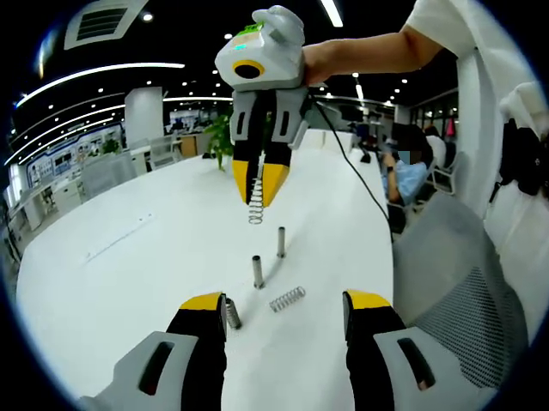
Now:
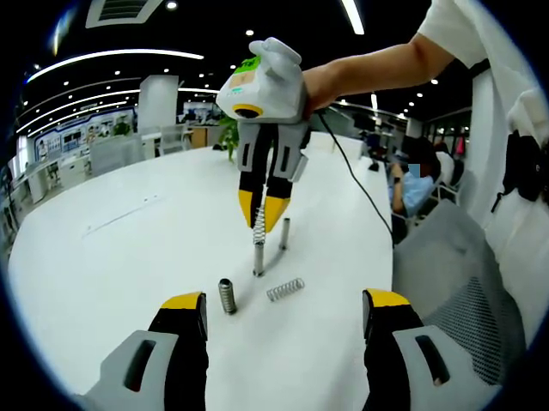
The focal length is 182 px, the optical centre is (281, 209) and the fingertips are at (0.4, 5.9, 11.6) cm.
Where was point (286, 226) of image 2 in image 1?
[282, 236]
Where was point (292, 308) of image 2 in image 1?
[295, 317]
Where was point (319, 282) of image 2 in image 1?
[320, 288]
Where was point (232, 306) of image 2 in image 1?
[237, 322]
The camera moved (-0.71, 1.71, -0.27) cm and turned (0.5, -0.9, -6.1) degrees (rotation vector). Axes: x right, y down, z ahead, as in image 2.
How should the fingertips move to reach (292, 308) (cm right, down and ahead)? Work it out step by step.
In image 1: (295, 317)
Lens distortion: too large to triangulate
Depth ≈ 21.6 cm
Right of the camera ≈ 1.4 cm
Down from the camera ≈ 13.2 cm
Offset = (right, down, depth) − fingertips = (1.4, 13.2, 21.6) − (0.4, 5.9, 11.6) = (1.0, 7.3, 10.0) cm
Between the fingers? no
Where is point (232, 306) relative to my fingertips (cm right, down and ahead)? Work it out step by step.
In image 1: (237, 322)
Lens distortion: too large to triangulate
Depth ≈ 19.2 cm
Right of the camera ≈ -5.9 cm
Down from the camera ≈ 11.8 cm
Offset = (right, down, depth) − fingertips = (-5.9, 11.8, 19.2) − (0.4, 5.9, 11.6) = (-6.3, 5.9, 7.6) cm
Between the fingers? no
